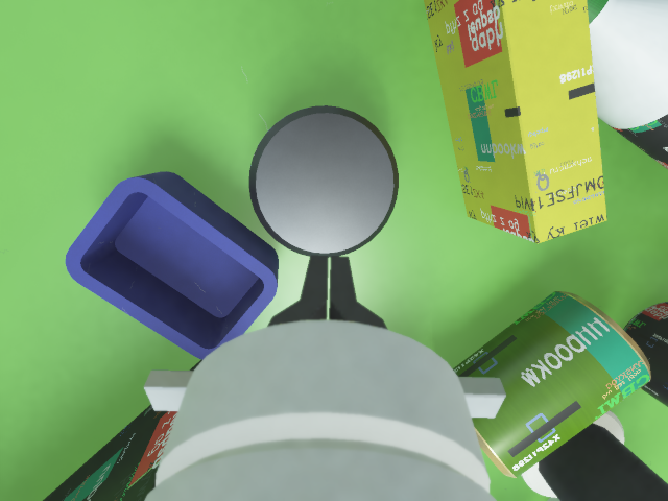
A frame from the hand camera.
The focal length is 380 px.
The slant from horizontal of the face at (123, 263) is 90°.
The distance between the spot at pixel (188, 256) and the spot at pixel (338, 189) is 0.105 meters.
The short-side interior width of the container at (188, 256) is 0.052 meters.
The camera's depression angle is 73°.
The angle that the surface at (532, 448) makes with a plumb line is 88°.
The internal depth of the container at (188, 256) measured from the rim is 0.041 meters.
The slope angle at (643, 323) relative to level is 90°.
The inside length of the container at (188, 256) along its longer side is 0.083 meters.
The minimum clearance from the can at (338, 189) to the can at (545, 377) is 0.113 meters.
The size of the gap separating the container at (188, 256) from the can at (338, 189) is 0.011 meters.
